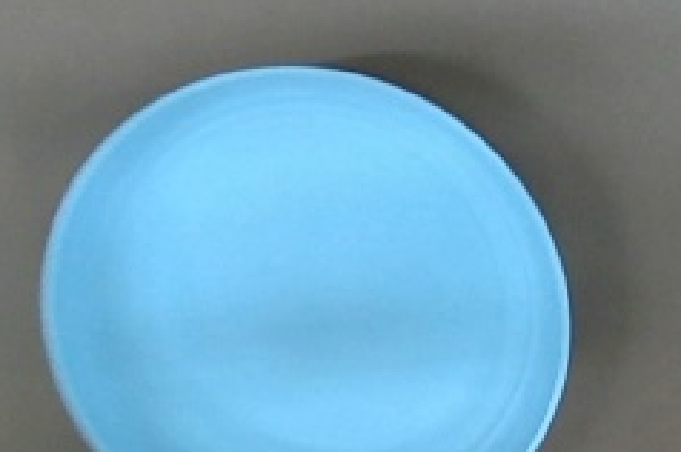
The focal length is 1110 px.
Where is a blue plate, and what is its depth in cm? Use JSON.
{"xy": [307, 304], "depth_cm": 43.8}
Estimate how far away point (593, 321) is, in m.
0.435
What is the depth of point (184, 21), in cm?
42.1
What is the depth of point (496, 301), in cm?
43.1
